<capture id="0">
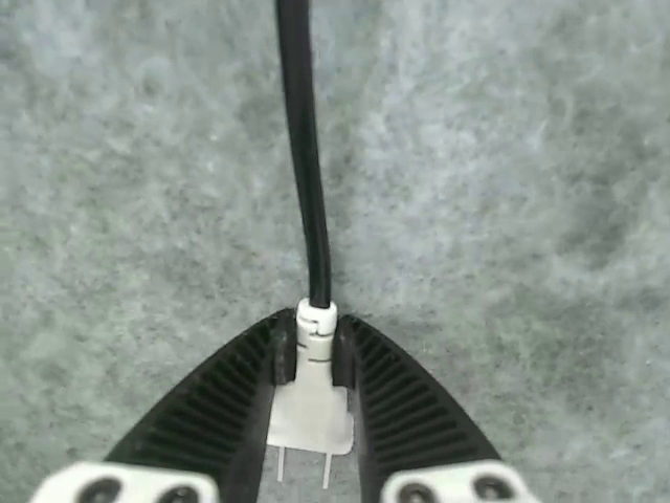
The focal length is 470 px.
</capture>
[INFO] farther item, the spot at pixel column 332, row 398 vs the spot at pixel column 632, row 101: spot at pixel column 332, row 398
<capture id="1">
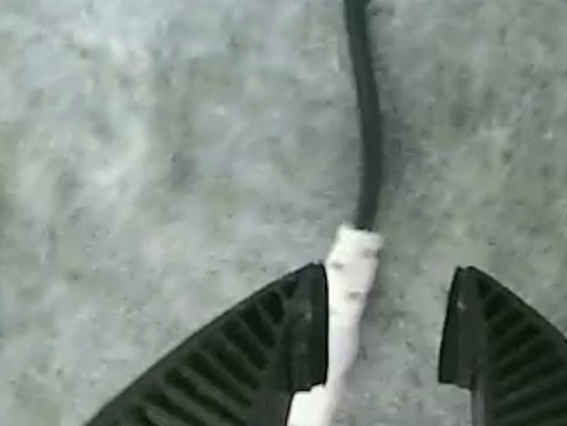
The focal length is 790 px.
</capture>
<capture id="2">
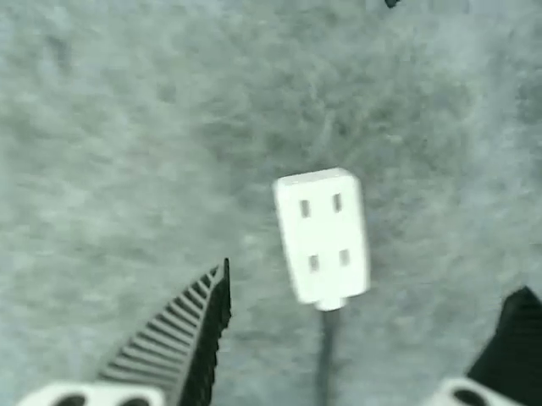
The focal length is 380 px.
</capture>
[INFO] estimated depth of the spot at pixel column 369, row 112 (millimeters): 128
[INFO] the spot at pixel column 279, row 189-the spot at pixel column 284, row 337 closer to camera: spot at pixel column 279, row 189
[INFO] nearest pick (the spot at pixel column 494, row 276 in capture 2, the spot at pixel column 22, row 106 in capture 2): spot at pixel column 22, row 106 in capture 2
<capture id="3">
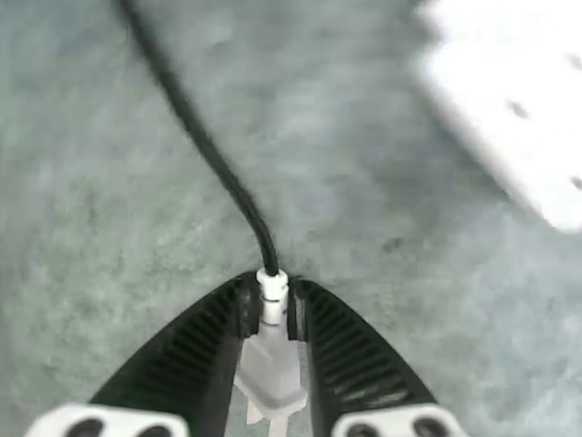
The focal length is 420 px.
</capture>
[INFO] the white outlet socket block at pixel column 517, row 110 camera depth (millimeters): 106
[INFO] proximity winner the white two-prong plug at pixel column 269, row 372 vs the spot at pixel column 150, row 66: spot at pixel column 150, row 66
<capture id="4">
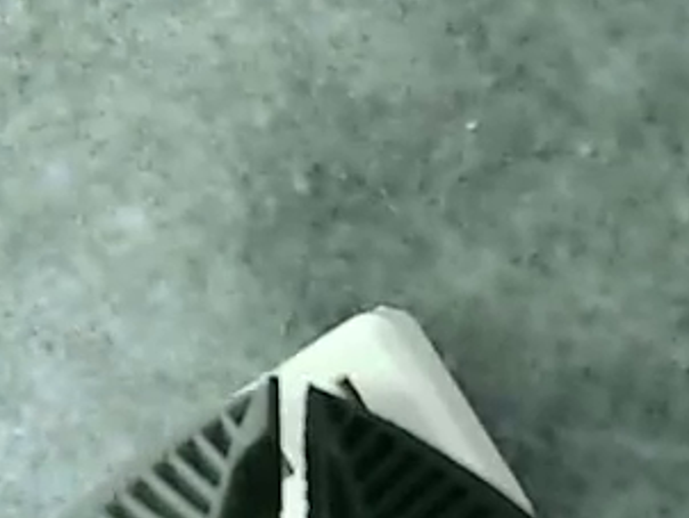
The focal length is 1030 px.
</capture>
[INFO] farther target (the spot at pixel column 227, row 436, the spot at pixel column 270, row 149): spot at pixel column 270, row 149
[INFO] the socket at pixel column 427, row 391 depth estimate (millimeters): 130
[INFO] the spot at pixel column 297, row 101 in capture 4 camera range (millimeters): 139
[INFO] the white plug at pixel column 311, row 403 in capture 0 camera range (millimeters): 122
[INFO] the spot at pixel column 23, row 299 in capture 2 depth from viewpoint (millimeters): 150
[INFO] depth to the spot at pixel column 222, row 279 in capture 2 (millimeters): 114
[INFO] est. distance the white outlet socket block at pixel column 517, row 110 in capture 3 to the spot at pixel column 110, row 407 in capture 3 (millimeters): 112
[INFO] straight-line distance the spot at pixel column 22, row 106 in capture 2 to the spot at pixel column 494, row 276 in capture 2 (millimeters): 182
